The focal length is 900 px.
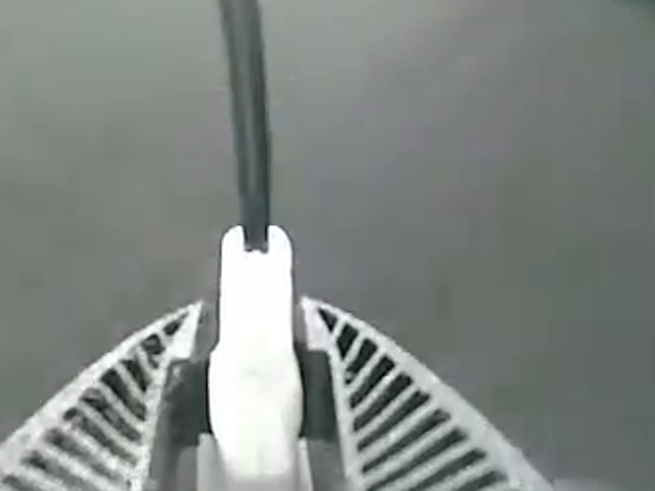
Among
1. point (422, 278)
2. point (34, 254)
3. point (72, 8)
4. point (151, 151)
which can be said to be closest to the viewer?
point (422, 278)

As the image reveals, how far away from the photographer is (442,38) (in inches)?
18.17

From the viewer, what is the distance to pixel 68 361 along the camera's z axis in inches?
11.39

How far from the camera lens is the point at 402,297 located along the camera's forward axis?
294mm

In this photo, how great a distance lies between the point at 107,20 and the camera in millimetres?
545

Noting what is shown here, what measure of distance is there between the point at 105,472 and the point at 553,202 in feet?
0.845

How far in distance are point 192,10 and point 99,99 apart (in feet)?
0.387

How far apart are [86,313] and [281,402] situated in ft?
0.667

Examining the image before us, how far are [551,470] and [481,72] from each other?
23.7 centimetres

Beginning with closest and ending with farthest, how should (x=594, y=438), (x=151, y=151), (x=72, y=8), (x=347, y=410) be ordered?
(x=347, y=410) → (x=594, y=438) → (x=151, y=151) → (x=72, y=8)

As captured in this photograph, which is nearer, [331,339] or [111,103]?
[331,339]

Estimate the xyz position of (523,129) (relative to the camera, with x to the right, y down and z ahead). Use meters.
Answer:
(0.082, -0.048, 0.374)

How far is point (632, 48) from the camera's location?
1.401ft

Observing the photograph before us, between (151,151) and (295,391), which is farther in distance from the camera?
(151,151)

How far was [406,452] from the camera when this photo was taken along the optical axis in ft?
0.330

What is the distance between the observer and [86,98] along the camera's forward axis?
1.490 ft

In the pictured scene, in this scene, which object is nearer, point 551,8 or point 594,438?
point 594,438

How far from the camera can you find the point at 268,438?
0.395 ft

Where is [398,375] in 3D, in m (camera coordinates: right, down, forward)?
(0.009, 0.016, 0.114)

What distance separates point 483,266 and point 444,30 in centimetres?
20.7

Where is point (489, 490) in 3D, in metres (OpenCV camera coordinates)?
(0.017, 0.025, 0.094)

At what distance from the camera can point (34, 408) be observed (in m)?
0.273

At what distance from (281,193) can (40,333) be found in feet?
0.351
